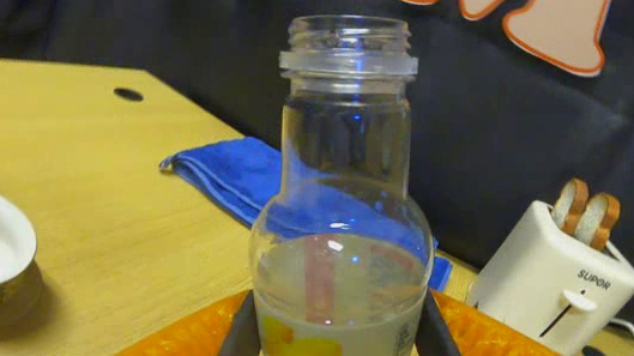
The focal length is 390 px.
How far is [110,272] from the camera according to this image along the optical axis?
24.7cm

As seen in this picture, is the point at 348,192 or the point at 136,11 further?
the point at 136,11

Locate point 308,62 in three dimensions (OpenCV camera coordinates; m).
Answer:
(-0.002, -0.029, 0.082)

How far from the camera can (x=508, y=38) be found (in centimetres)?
40.3

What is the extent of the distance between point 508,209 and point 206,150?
15.85 inches

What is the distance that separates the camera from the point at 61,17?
1.944ft

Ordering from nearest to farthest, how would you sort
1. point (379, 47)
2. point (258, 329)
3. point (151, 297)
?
point (379, 47), point (258, 329), point (151, 297)

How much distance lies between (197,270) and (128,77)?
560 millimetres

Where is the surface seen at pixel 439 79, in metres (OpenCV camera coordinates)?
(0.158, -0.142, 0.460)

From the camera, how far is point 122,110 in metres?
0.522

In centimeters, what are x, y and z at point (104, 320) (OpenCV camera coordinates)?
(-13.9, 11.0, 20.5)

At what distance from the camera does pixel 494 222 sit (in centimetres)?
47.9

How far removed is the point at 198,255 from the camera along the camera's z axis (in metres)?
0.317

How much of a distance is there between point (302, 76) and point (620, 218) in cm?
52.0

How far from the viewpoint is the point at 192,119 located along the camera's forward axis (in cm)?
62.0

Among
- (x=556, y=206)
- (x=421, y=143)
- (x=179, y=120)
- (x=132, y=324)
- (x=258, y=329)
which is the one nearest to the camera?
(x=258, y=329)

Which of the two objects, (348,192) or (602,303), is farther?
(602,303)

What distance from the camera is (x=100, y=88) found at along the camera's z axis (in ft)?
1.854

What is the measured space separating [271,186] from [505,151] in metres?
0.299

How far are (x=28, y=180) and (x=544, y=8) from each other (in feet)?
2.018

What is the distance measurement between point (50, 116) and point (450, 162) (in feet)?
1.750

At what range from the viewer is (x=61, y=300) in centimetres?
19.8

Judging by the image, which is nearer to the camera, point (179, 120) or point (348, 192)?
point (348, 192)
